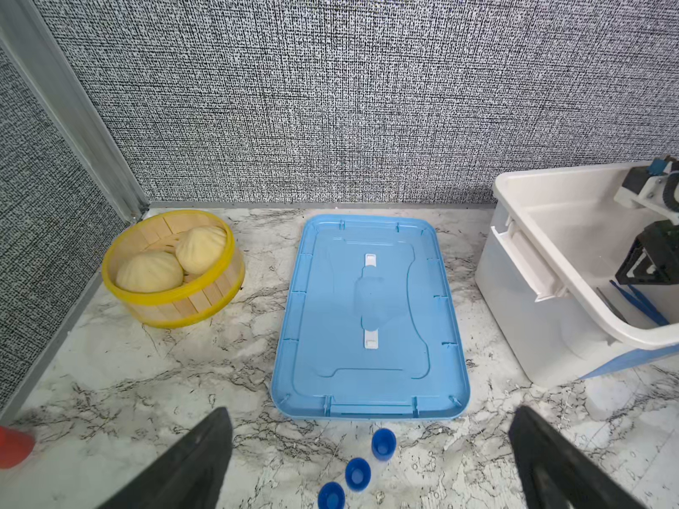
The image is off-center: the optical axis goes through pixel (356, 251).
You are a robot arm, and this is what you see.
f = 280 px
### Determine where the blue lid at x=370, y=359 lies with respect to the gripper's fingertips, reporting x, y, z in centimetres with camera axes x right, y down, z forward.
(0.1, 7.1, 28.3)

